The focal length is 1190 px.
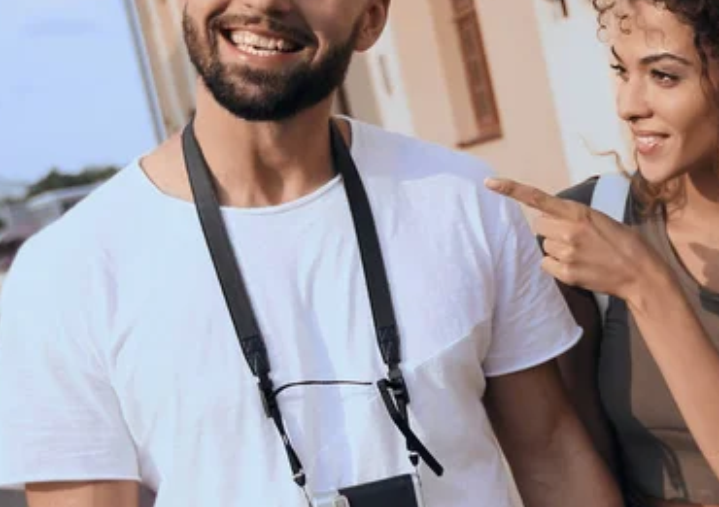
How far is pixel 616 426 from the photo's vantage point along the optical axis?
1989 millimetres

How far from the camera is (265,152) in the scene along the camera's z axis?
1.74m

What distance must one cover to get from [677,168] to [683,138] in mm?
49

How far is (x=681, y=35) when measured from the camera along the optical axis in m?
1.91

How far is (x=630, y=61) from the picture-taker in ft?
6.46

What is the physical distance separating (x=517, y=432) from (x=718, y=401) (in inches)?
13.9

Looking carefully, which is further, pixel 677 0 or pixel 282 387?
pixel 677 0

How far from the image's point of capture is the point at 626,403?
1.94m

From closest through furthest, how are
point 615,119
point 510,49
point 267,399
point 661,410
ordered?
point 267,399 → point 661,410 → point 615,119 → point 510,49

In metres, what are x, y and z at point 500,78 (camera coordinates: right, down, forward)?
(1.00, -1.25, 8.45)

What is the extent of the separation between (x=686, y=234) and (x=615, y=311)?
20cm

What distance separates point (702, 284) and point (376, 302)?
0.61 metres

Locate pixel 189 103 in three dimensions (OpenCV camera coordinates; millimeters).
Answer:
(-2783, -2454, 19640)

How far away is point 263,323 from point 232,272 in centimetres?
8

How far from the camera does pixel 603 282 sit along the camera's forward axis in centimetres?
176

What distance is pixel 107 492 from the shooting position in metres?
1.60

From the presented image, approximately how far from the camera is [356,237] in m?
1.71

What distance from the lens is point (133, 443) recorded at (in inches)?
63.6

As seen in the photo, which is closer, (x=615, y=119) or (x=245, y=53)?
(x=245, y=53)

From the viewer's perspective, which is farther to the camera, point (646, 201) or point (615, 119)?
point (615, 119)

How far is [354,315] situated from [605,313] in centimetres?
53

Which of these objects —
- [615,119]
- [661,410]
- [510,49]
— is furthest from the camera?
[510,49]

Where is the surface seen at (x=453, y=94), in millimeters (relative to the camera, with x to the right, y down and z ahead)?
(770, -1302, 9696)
